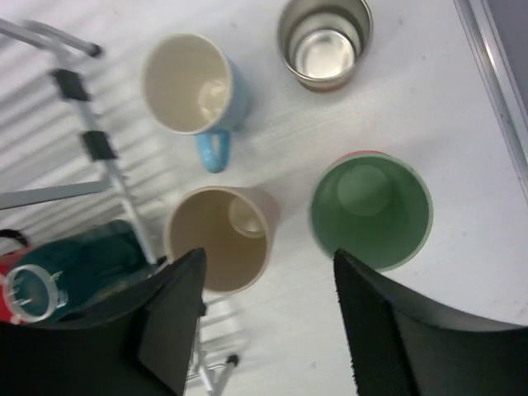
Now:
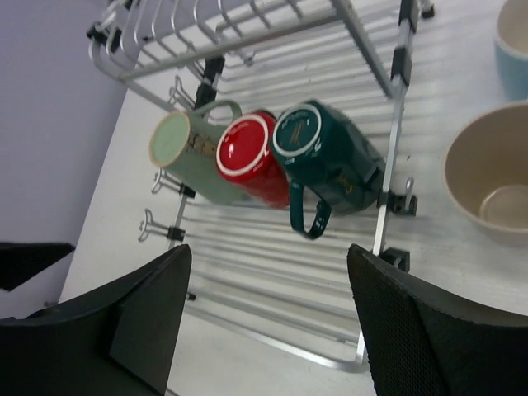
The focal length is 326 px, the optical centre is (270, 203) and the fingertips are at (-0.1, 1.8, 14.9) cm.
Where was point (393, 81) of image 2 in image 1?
[97, 165]
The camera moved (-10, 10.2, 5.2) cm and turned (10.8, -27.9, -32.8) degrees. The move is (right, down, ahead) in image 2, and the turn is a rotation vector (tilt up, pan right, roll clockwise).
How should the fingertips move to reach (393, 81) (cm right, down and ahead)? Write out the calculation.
In image 1: (97, 165)
Lens distortion: small
Corrected for the turn = (97, 165) rotated by (-10.8, 27.9, 32.8) degrees = (289, 190)
Parallax in y = 190 - 81 = 109 px
Pixels from centre = 190 - 203 = -13 px
Depth = (focal length * move down - pixels from centre * move ahead) / parallax = (326 * 10.2 - (-13) * 5.2) / 109 = (3325.2 - (-67.6)) / 109 = 3392.8 / 109 = 31.1 cm
Right of the camera: about 11.9 cm
Down from the camera: about -11.8 cm
From the fingertips = (right, down, depth) - fingertips = (11.9, -11.8, 31.1) - (-0.1, 1.8, 14.9) = (12.0, -13.6, 16.2) cm
Is that point where the fingertips would close? no
